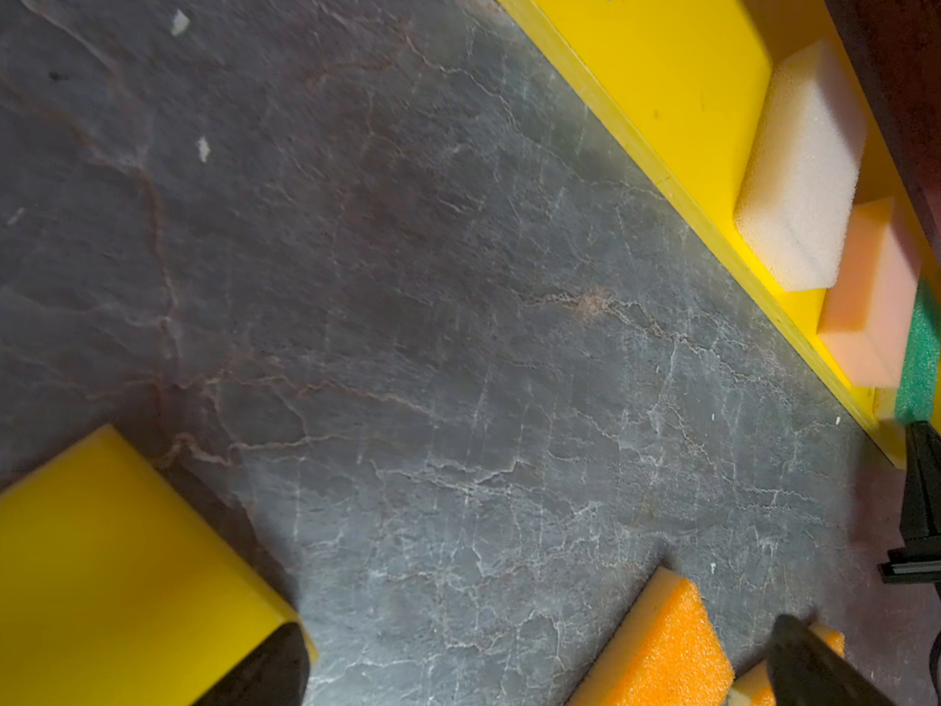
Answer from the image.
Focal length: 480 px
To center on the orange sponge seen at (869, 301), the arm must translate right.
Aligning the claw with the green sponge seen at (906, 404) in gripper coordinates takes 29.3 centimetres right and 10.0 centimetres down.
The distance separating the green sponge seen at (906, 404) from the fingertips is 40.3 centimetres.
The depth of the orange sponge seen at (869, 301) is 30.3 centimetres.
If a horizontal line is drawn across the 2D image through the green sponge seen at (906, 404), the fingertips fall below it.
